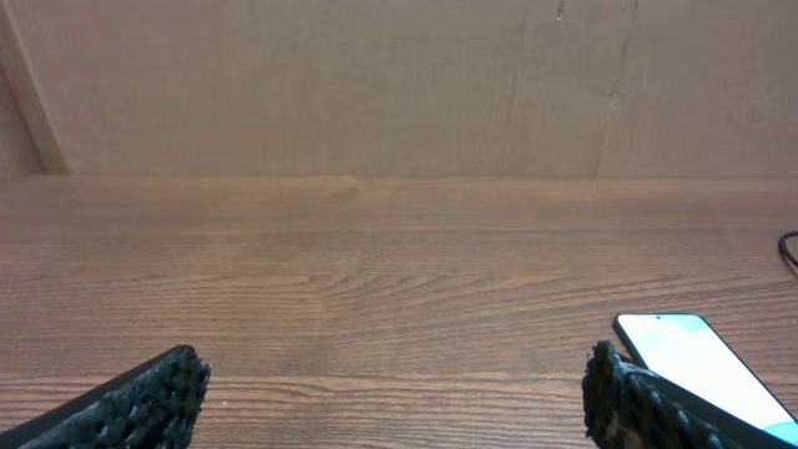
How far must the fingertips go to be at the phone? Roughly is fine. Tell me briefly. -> Distance is 32 cm.
